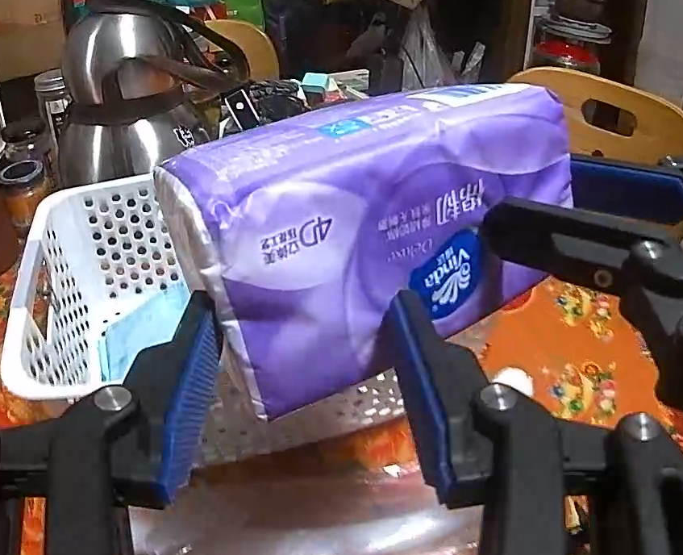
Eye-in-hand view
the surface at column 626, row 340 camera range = 39.6 centimetres
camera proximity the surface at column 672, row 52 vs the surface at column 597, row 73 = the surface at column 597, row 73
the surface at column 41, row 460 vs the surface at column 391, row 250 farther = the surface at column 391, row 250
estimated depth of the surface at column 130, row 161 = 40.1 centimetres
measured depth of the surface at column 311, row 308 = 11.3 centimetres
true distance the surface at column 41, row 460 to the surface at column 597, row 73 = 233.4 centimetres
